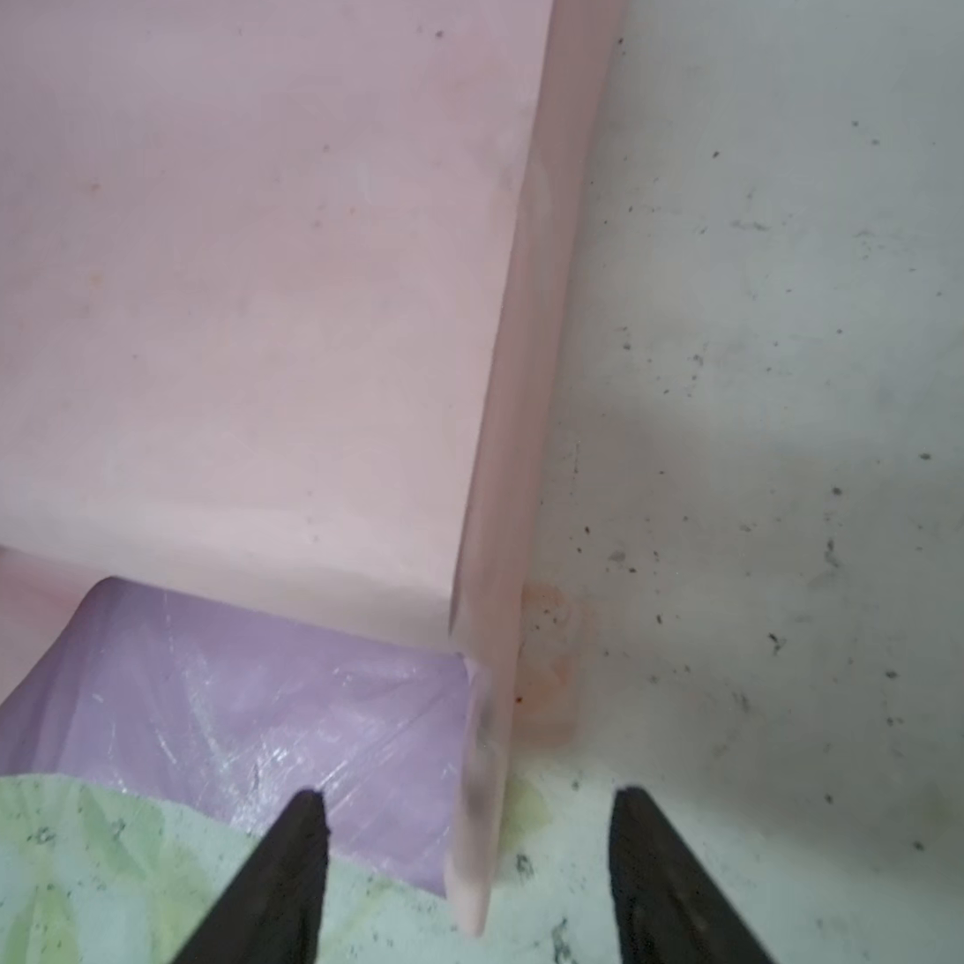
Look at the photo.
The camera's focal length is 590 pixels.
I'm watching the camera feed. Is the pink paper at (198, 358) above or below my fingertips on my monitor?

above

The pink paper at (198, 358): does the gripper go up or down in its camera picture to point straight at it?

up

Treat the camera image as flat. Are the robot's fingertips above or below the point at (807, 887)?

above

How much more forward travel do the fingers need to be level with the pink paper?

44 mm

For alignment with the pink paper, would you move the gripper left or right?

left

